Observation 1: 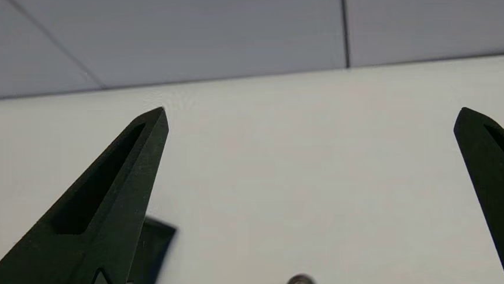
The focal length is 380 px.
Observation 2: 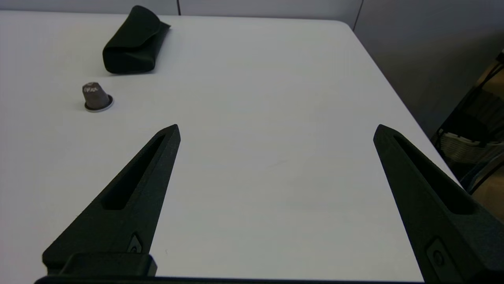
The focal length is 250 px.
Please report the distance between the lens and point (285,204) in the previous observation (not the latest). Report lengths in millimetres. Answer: about 478 mm
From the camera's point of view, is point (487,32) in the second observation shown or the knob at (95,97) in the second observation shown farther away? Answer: point (487,32) in the second observation shown
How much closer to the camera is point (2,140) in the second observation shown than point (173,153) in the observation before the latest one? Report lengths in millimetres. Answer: 277 mm
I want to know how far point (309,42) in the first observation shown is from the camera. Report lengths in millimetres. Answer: about 515 mm
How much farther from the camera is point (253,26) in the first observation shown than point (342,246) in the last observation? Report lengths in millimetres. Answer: 284 mm
